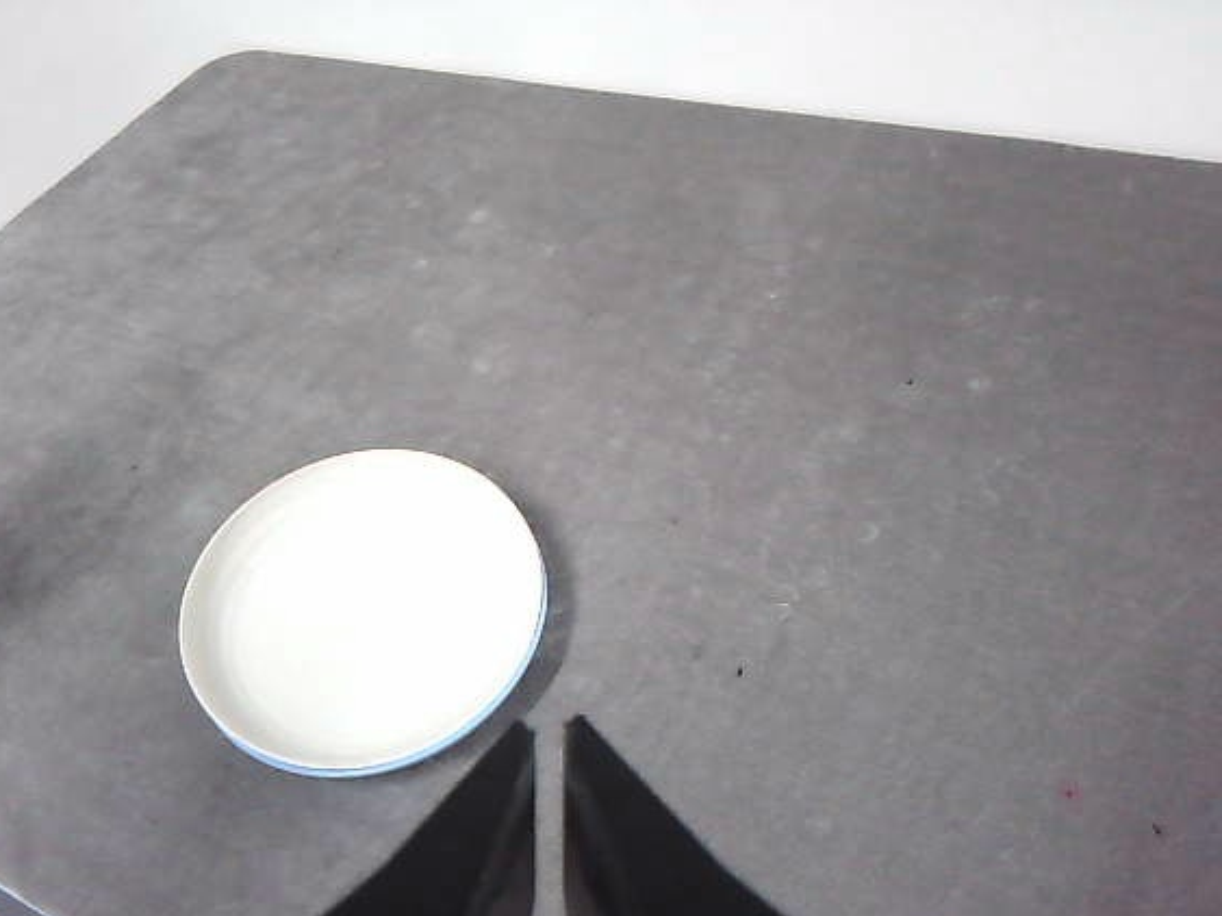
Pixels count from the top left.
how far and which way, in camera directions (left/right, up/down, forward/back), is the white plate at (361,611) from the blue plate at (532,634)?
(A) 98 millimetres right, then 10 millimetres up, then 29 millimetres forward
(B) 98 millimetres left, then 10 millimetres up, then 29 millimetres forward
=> B
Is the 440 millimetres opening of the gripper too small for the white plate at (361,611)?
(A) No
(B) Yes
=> A
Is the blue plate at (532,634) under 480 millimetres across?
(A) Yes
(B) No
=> A
